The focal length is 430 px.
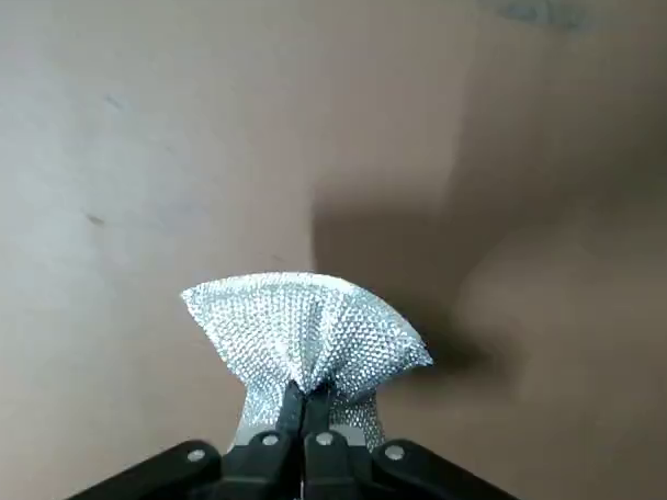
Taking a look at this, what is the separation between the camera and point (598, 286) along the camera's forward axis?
7.39 inches

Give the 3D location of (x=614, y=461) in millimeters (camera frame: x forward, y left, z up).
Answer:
(234, -157, -118)

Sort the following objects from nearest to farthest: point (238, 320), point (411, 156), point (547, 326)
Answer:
point (238, 320)
point (411, 156)
point (547, 326)

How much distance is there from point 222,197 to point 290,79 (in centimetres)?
5.8

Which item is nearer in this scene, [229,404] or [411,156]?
[411,156]

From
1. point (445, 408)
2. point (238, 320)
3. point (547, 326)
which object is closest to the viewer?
point (238, 320)

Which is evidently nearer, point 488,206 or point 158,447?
point 488,206

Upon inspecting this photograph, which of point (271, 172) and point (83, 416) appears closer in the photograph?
point (271, 172)

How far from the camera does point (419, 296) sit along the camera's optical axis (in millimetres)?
198

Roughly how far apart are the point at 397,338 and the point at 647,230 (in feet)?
0.391

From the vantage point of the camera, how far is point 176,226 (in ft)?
0.637

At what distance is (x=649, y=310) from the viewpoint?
191 mm

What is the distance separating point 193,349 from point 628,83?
225 millimetres

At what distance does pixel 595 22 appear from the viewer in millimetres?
144

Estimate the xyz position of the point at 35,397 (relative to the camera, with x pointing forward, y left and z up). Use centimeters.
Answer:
(25.6, 18.1, -9.0)

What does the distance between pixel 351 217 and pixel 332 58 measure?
6.3 centimetres

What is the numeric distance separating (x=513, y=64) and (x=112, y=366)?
247 millimetres

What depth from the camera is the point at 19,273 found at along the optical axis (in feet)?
0.704

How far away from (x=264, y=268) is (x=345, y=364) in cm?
7.3

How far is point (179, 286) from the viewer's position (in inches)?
8.22

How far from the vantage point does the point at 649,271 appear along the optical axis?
0.182 m

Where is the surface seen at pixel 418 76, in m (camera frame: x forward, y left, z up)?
(0.157, -0.031, 0.064)

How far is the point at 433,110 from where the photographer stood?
161 millimetres
